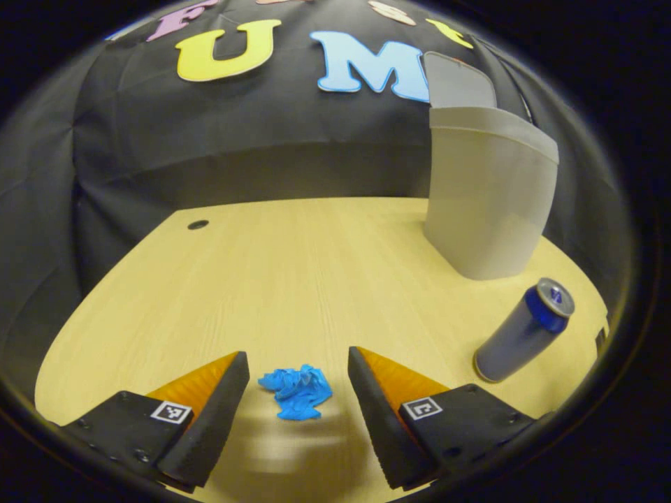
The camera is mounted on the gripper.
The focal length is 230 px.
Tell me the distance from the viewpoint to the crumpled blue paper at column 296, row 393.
about 15.8 cm
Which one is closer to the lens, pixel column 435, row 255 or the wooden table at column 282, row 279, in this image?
the wooden table at column 282, row 279
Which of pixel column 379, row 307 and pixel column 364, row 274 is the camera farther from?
pixel column 364, row 274
